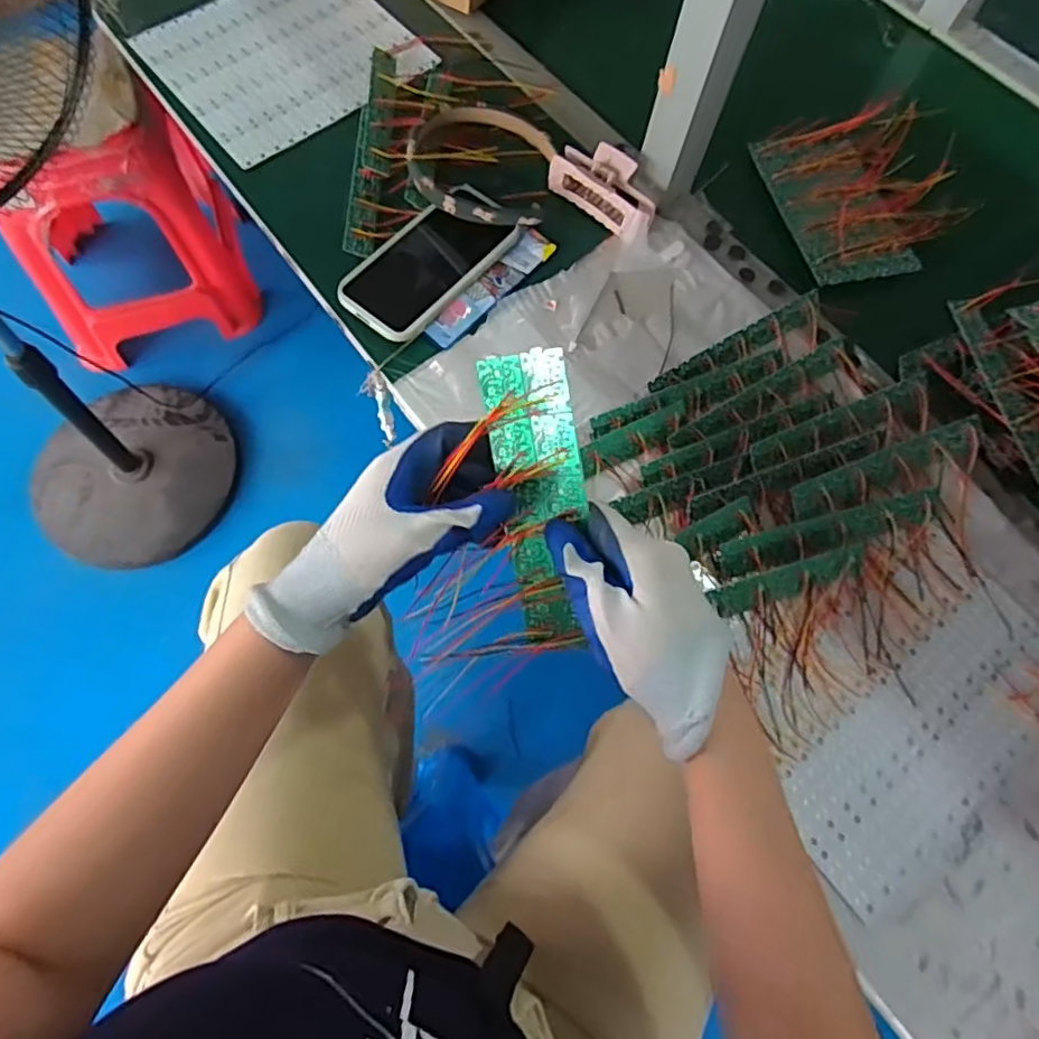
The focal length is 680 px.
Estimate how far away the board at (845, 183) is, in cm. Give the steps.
Edges: (831, 123), (907, 274)
Physical size parallel to the image plane ≈ 15.9 cm
Apparent size = √((907 - 831)² + (274 - 123)²) = 169 px
Distance from the camera = focal length × physical size / apparent size = 680 × 15.9 / 169 = 64.0 cm
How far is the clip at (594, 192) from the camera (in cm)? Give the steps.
Edges: (550, 158), (649, 227)
Physical size parallel to the image plane ≈ 10.9 cm
Apparent size = √((649 - 550)² + (227 - 158)²) = 121 px
Distance from the camera = focal length × physical size / apparent size = 680 × 10.9 / 121 = 61.3 cm
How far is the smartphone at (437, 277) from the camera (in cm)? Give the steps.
Edges: (388, 342), (511, 226)
Physical size parallel to the image plane ≈ 14.8 cm
Apparent size = √((511 - 388)² + (342 - 226)²) = 169 px
Distance from the camera = focal length × physical size / apparent size = 680 × 14.8 / 169 = 59.6 cm
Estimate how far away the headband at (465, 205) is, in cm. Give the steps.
Edges: (405, 156), (557, 156)
Physical size parallel to the image plane ≈ 14.1 cm
Apparent size = 557 - 405 = 152 px
Distance from the camera = focal length × physical size / apparent size = 680 × 14.1 / 152 = 63.1 cm
